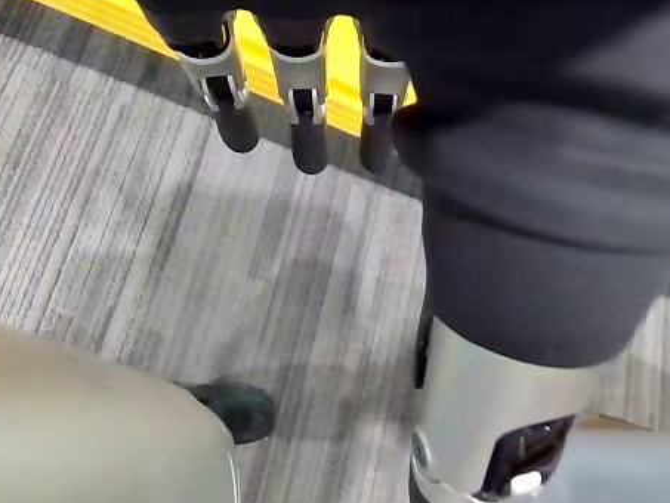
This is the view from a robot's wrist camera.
Tell me how far into the scene the point at [499, 462] sits, measured from the camera. Reply in plain English.
Answer:
10.5 centimetres or so.
Tell me the distance from the viewpoint to the point at [74, 298]. Reply in plain English.
Answer:
About 59.9 centimetres from the camera.
So how far is the point at [657, 397] from the point at [463, 431]? Reply in plain English.
Answer:
The distance is about 80.0 centimetres.
am i right that the point at [657, 397] is further from camera than the point at [70, 296]
Write 1 for yes and 0 for no.
Answer:
1
Need the closer of the point at [463, 431] and the point at [22, 311] to the camera. Reply in plain English.
Answer:
The point at [463, 431] is closest.
